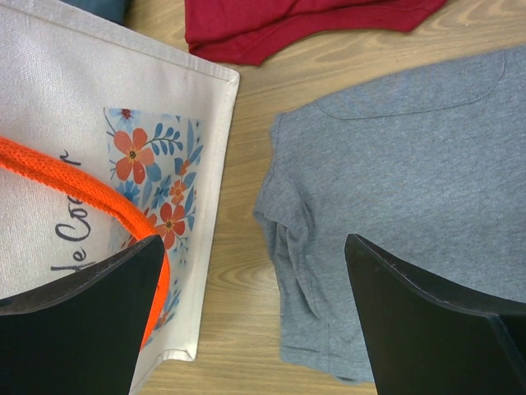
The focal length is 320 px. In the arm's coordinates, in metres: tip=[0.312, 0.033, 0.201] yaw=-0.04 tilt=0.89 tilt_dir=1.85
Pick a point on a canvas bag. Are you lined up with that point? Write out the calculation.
Canvas bag: at (95, 94)
Spot straight below the gripper: (321, 213)
Gap right in the picture ≈ -0.112 m
Gap up in the picture ≈ 0.084 m
Picture right, in the arm's axes = (cos(yaw), sin(yaw)) = (cos(-0.04), sin(-0.04)) = (0.999, -0.040)
Picture up, in the arm's axes = (-sin(yaw), cos(yaw)) = (0.040, 0.999)
Move = gap right × picture right + gap up × picture up = -0.112 × (0.999, -0.040) + 0.084 × (0.040, 0.999) = (-0.109, 0.088) m
Goal = tip + move = (0.312, 0.033) + (-0.109, 0.088) = (0.203, 0.121) m
Length of the move = √((-0.109)² + 0.088²) = 0.140 m
Lined up (within 0.02 m)? 0.140 ≥ 0.02, so no
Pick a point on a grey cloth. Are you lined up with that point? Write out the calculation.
Grey cloth: at (408, 160)
Spot straight below the gripper: (321, 213)
Gap right in the picture ≈ 0.073 m
Gap up in the picture ≈ 0.046 m
Picture right, in the arm's axes = (cos(yaw), sin(yaw)) = (cos(-0.04), sin(-0.04)) = (0.999, -0.040)
Picture up, in the arm's axes = (-sin(yaw), cos(yaw)) = (0.040, 0.999)
Move = gap right × picture right + gap up × picture up = 0.073 × (0.999, -0.040) + 0.046 × (0.040, 0.999) = (0.075, 0.043) m
Goal = tip + move = (0.312, 0.033) + (0.075, 0.043) = (0.387, 0.076) m
Length of the move = √(0.075² + 0.043²) = 0.086 m
Lined up (within 0.02 m)? 0.086 ≥ 0.02, so no
